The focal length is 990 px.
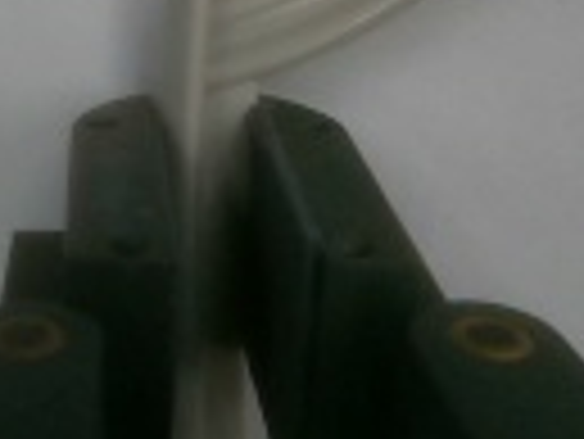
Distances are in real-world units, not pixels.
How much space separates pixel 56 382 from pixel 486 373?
2.7 centimetres

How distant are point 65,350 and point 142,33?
0.172 ft

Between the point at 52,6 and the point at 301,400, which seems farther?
the point at 52,6

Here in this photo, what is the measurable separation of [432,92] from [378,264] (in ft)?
0.107

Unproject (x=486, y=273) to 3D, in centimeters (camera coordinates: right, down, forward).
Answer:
(2.2, 0.6, 12.2)

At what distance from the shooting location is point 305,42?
0.093m

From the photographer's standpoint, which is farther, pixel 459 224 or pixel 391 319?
pixel 459 224

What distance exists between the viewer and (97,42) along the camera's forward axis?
11.1cm

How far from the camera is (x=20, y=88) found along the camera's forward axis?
0.361 feet

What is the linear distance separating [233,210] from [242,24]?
0.057 feet

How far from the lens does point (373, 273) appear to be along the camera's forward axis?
0.073 meters

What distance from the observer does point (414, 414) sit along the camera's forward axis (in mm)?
70

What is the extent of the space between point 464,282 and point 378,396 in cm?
4.8

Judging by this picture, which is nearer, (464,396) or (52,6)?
(464,396)

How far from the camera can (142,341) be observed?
73 millimetres

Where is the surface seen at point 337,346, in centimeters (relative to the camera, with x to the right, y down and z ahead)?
(0.3, 0.9, 7.4)

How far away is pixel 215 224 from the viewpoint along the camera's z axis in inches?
3.70

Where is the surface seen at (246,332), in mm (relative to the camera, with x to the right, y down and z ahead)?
(-5, 10, 94)

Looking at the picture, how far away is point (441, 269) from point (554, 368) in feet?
0.169

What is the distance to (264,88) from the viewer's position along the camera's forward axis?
0.094 metres

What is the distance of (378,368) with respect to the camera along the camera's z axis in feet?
0.246
